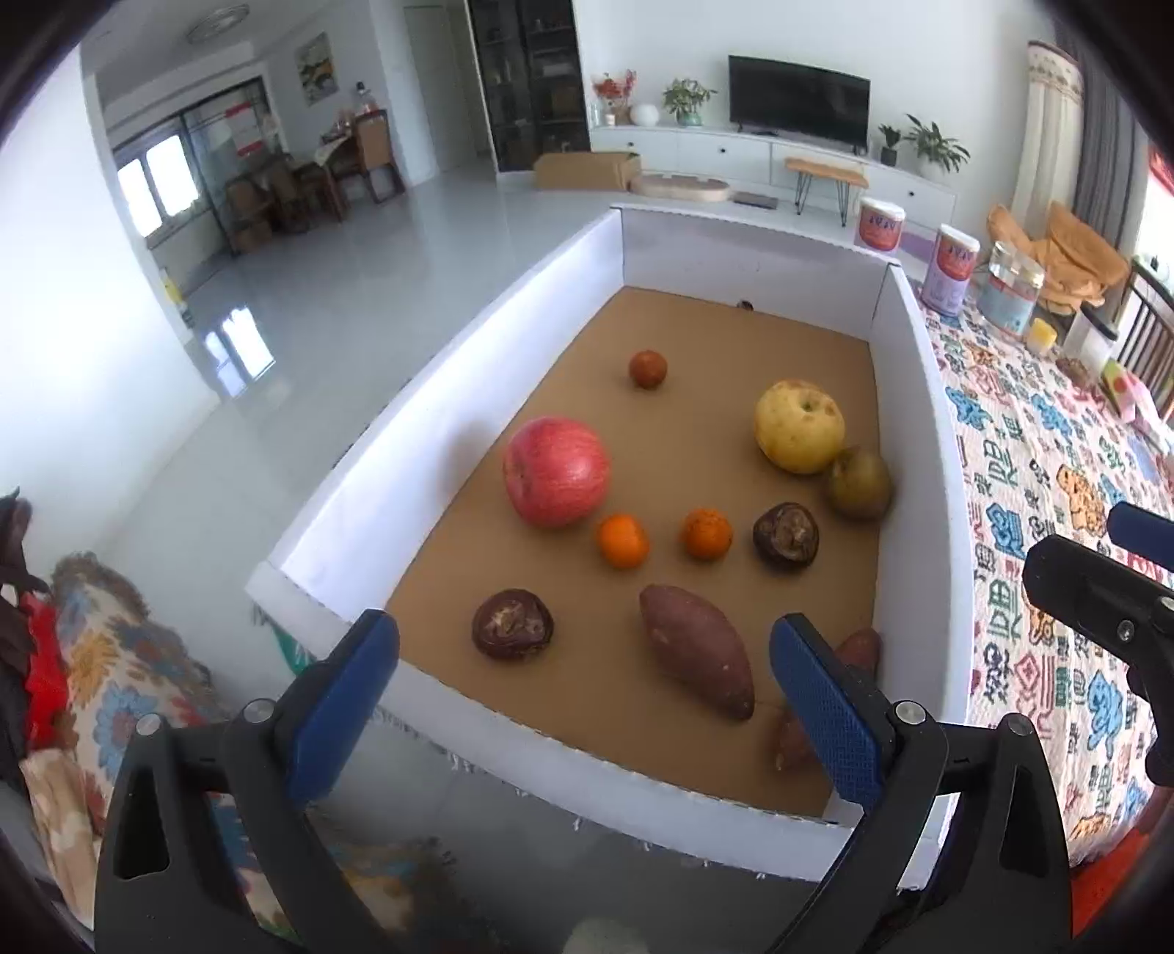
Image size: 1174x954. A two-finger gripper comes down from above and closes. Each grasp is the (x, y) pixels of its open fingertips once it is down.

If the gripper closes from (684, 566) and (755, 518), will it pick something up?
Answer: No

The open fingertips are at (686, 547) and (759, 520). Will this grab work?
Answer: No

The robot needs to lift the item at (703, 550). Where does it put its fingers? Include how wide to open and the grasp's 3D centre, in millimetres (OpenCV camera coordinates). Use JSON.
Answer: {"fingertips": [[665, 532], [745, 553]], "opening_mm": 52, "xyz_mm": [77, 35, 272]}

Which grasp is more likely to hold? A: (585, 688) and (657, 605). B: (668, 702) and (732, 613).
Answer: B

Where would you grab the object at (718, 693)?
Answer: [[666, 699], [732, 616]]

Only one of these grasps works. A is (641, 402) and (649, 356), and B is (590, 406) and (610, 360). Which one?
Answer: A

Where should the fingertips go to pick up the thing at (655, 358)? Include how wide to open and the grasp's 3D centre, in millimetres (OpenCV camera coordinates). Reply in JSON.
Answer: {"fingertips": [[624, 363], [671, 394]], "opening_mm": 58, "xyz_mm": [56, -91, 372]}

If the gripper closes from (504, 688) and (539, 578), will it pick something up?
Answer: Yes

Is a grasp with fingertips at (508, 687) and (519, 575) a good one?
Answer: Yes

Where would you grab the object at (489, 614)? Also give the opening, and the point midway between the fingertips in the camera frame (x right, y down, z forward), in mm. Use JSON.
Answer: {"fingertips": [[509, 678], [518, 583]], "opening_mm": 59, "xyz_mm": [-38, 82, 249]}

